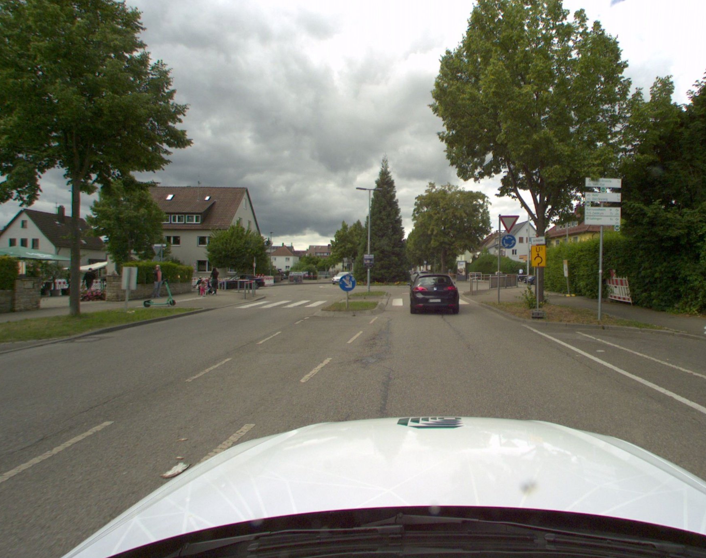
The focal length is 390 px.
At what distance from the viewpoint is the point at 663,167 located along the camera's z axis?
35.7 ft

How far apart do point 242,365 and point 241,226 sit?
44.9 meters

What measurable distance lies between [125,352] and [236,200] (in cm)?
4793

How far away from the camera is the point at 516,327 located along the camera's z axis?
9635mm

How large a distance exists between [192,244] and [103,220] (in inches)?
396

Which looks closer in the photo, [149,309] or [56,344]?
[56,344]

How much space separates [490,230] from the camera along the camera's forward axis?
59.7 meters

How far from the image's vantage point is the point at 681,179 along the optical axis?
9.61 m

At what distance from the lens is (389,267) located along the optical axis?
3696 cm

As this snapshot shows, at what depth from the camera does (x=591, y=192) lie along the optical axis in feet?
32.4

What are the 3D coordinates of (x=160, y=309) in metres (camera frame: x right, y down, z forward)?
(-7.11, 1.13, 16.67)

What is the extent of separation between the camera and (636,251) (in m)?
12.3

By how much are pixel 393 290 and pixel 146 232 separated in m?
30.2

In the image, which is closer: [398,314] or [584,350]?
[584,350]

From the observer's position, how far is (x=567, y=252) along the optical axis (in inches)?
721

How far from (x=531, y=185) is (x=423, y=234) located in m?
47.4

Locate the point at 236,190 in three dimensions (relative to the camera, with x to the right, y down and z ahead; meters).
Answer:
(-14.80, -11.76, 55.66)

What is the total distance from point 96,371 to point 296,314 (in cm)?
760

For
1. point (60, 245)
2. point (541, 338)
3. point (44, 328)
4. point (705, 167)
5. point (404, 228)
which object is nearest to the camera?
point (541, 338)

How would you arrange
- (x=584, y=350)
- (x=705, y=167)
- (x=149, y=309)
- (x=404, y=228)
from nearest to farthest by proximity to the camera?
(x=584, y=350)
(x=705, y=167)
(x=149, y=309)
(x=404, y=228)

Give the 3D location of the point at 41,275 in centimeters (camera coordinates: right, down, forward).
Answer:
(-1201, -18, 1810)

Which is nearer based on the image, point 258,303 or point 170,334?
point 170,334

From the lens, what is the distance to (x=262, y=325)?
11.8m
